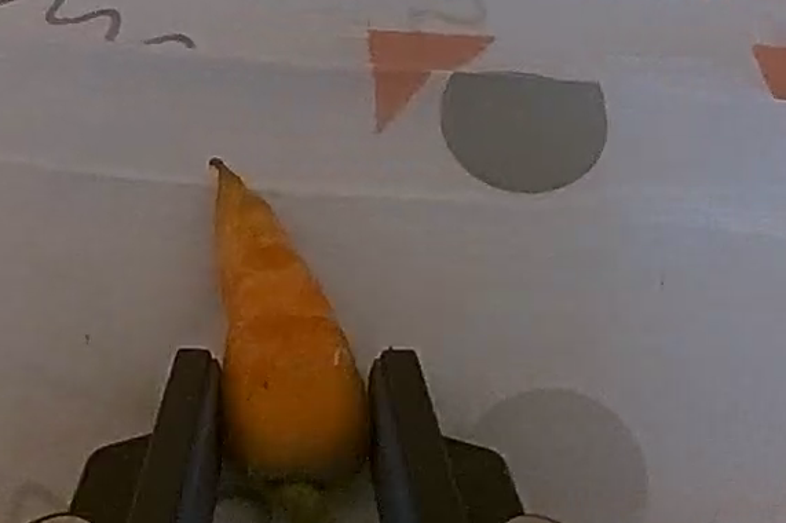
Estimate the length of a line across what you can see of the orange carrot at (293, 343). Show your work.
Physical size ≈ 1.7 cm
Endpoints: (225, 346), (347, 341)
Apparent size = √((347 − 225)² + (346 − 341)²) = 122 px
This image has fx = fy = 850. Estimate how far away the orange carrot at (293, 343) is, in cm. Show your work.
Distance from the camera = focal length × physical size ÷ apparent size = 850 × 1.7 ÷ 122 = 11.8 cm
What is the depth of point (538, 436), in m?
0.122
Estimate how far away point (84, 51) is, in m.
0.164
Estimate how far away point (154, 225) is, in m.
0.142
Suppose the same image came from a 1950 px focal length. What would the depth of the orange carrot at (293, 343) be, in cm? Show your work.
Distance from the camera = focal length × physical size ÷ apparent size = 1950 × 1.7 ÷ 122 = 27.2 cm
